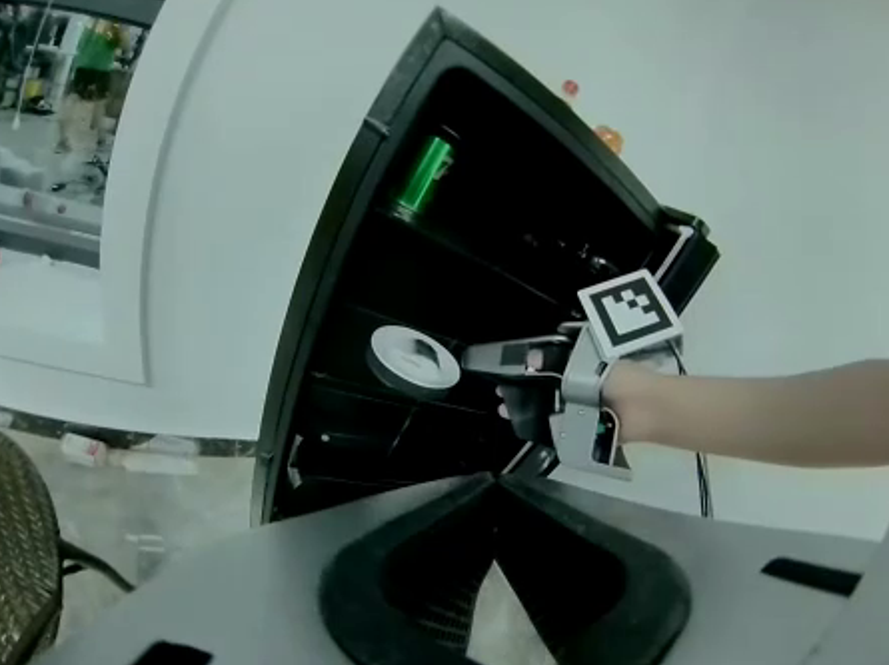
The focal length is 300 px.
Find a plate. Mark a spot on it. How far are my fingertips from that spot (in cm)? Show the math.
Where the fingertips would meet: pixel (505, 473), depth ≈ 11.0 cm
Plate: pixel (414, 358), depth ≈ 42.7 cm
Forward = object depth - fingertip depth = 42.7 - 11.0 = 31.7 cm
Right of the fingertips ≈ -11.0 cm
Down from the fingertips ≈ -1.9 cm
Total distance = √(forward² + right² + down²) = √(31.7² + (-11.0)² + (-1.9)²) = 33.6 cm
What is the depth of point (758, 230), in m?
0.497
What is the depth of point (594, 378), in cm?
20.8
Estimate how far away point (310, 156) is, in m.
0.389
